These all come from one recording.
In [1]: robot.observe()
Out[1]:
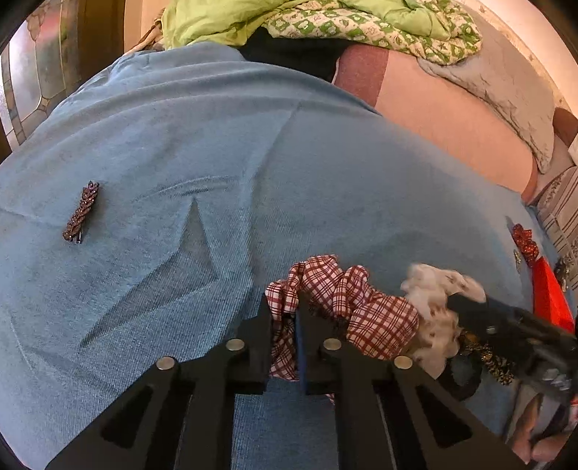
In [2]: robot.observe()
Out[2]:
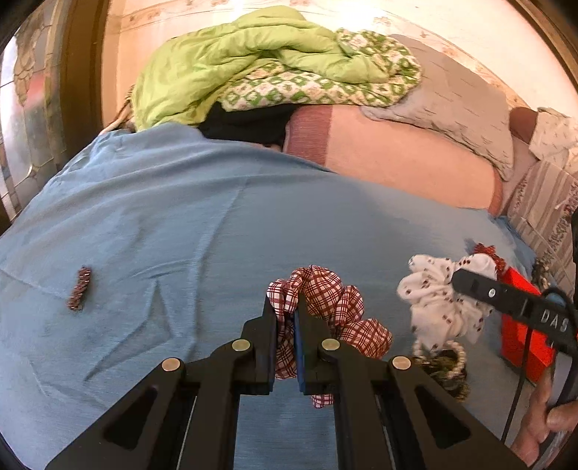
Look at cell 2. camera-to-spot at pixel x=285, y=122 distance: 22.3 in
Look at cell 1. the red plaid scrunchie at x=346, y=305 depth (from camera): 4.4 in
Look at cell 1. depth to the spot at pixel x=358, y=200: 8.3 in
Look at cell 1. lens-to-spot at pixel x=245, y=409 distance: 3.5 in
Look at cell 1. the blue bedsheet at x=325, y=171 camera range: 8.8 in
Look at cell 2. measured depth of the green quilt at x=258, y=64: 19.9 in
